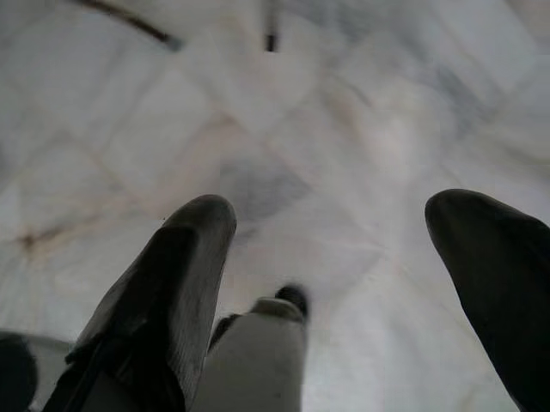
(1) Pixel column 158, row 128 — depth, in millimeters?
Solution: Depth: 781 mm.
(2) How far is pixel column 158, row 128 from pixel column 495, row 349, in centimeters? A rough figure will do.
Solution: Approximately 80 cm.
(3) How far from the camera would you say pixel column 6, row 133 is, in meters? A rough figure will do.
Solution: 0.84 m from the camera.
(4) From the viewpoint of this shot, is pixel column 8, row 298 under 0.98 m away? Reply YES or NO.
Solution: YES
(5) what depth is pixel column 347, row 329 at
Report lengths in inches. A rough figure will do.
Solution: The depth is 25 in.
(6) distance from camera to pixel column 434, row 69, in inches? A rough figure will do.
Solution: I'd estimate 27 in.
